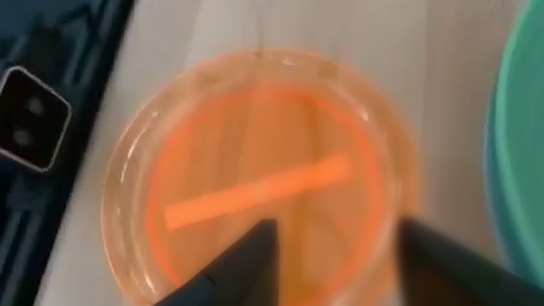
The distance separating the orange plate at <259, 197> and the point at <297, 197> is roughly 19 mm.
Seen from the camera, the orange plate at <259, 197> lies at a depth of 206 mm.
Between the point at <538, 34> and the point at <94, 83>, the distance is 229 mm.
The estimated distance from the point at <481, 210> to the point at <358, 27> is 120 mm.
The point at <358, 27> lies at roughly 237 mm from the camera.
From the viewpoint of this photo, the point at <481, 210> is 184 mm away.
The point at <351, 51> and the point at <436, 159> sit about 77 mm from each other.
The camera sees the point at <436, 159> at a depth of 198 mm.
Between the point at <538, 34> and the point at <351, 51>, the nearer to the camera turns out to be the point at <538, 34>.
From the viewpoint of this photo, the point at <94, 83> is 251 mm away.
